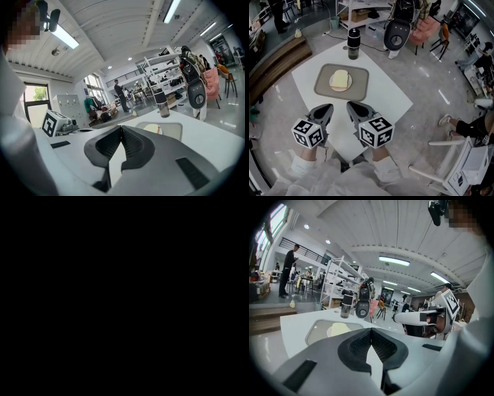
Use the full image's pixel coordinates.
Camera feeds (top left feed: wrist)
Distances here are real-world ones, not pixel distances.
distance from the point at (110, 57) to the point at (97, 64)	2.0 ft.
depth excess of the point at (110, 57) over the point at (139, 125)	5.6 ft.
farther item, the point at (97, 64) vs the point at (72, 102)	The point at (97, 64).
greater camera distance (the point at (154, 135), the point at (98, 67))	The point at (98, 67).
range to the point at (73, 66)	5.8 ft.
